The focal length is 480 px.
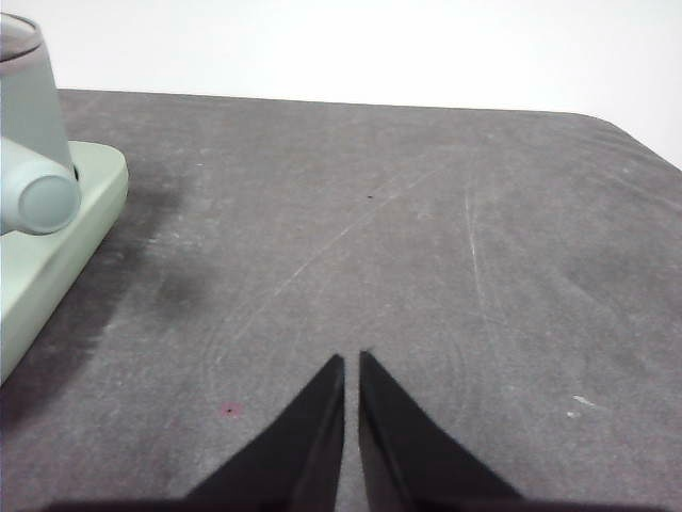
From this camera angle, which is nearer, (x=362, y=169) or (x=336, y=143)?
(x=362, y=169)

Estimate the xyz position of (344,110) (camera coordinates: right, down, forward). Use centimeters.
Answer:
(-0.7, -20.0, 66.7)

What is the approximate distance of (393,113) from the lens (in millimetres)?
674

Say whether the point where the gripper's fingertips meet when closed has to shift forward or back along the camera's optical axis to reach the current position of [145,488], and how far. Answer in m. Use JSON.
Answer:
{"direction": "forward", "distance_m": 0.086}

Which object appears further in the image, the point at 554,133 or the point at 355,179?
the point at 554,133

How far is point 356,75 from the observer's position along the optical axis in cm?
67.3

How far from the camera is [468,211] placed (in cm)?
44.5

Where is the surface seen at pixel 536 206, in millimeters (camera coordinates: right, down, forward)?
(180, -46, 464)

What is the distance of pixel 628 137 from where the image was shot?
2.178 ft

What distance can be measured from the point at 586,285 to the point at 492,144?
0.940 feet

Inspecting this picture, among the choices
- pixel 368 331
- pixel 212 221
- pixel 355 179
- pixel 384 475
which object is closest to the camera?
pixel 384 475

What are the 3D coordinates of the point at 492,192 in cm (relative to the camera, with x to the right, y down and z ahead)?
(14.4, -6.2, 48.2)

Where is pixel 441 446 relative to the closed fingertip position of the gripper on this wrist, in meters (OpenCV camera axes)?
(0.014, 0.002, -0.044)

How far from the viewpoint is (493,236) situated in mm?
411

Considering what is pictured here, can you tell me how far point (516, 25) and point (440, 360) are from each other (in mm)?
543

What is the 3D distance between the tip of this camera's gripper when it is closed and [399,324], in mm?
189

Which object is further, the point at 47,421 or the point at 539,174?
the point at 539,174

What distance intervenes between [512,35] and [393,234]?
417 millimetres

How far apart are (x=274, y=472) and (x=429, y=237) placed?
341mm

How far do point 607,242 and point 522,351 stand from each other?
0.592ft

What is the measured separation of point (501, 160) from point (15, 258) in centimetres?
47.7

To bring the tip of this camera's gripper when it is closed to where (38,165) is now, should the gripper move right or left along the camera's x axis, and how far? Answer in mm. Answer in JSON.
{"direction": "left", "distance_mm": 124}

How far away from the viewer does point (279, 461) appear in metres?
0.075

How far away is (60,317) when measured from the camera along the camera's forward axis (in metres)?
0.291

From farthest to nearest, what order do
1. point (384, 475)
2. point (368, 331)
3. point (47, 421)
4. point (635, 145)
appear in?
point (635, 145)
point (368, 331)
point (47, 421)
point (384, 475)

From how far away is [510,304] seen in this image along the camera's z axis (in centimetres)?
33.5

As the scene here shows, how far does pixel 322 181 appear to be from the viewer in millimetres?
474
